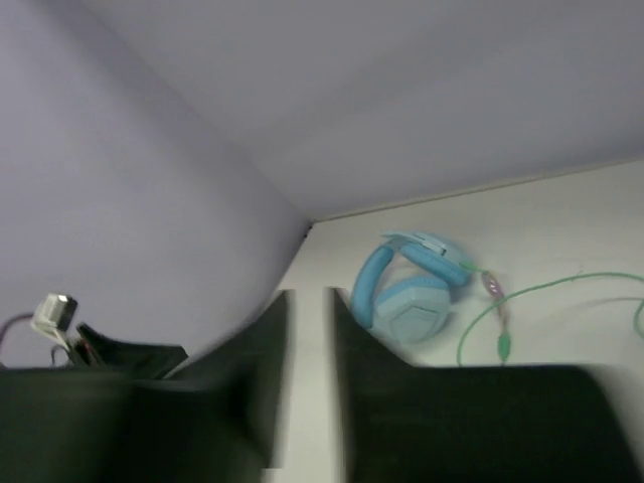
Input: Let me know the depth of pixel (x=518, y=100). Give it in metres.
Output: 0.55 m, roughly.
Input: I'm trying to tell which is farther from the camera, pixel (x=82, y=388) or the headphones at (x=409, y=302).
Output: The headphones at (x=409, y=302) is the farther one.
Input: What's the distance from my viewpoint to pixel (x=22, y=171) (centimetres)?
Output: Close to 71 cm.
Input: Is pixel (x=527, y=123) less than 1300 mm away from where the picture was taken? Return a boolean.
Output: True
